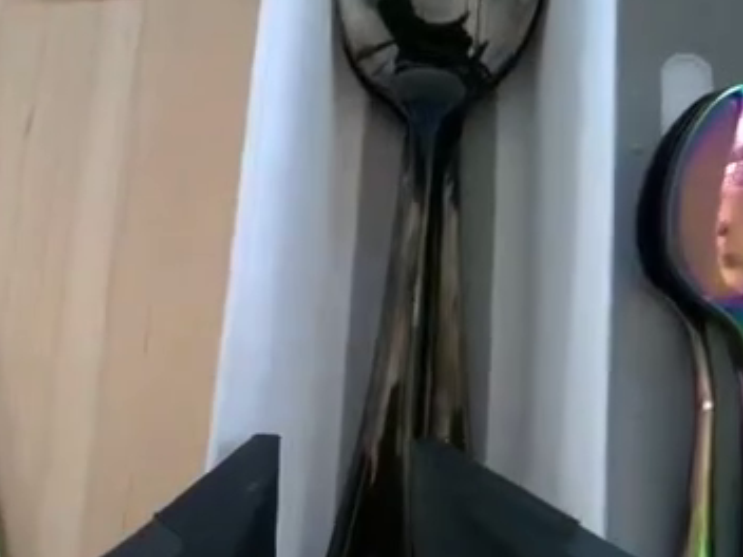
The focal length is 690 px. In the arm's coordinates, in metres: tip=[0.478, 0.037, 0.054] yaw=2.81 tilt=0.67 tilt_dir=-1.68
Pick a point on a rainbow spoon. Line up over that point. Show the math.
Rainbow spoon: pixel (741, 178)
Spot straight below the gripper: (359, 489)
Gap right in the image: about 0.080 m
Gap up in the image: about 0.059 m
Image right, in the arm's axes = (cos(yaw), sin(yaw)) = (cos(2.81), sin(2.81)) = (-0.946, 0.326)
Image up, in the arm's axes = (-sin(yaw), cos(yaw)) = (-0.326, -0.946)
Move = gap right * image right + gap up * image up = 0.080 * (-0.946, 0.326) + 0.059 * (-0.326, -0.946) = (-0.095, -0.030) m
Goal = tip + move = (0.478, 0.037) + (-0.095, -0.030) = (0.383, 0.007) m
Length of the move = sqrt((-0.095)^2 + (-0.030)^2) = 0.100 m
Lined up before the move (within 0.02 m)? 0.100 >= 0.02, so no
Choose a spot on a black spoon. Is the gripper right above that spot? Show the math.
Black spoon: pixel (429, 20)
Spot straight below the gripper: (359, 489)
Gap right in the image: about 0.020 m
Gap up in the image: about 0.098 m
Image right, in the arm's axes = (cos(yaw), sin(yaw)) = (cos(2.81), sin(2.81)) = (-0.946, 0.326)
Image up, in the arm's axes = (-sin(yaw), cos(yaw)) = (-0.326, -0.946)
Move = gap right * image right + gap up * image up = 0.020 * (-0.946, 0.326) + 0.098 * (-0.326, -0.946) = (-0.051, -0.086) m
Goal = tip + move = (0.478, 0.037) + (-0.051, -0.086) = (0.427, -0.049) m
Length of the move = sqrt((-0.051)^2 + (-0.086)^2) = 0.100 m
Lined up (within 0.02 m)? 0.100 >= 0.02, so no
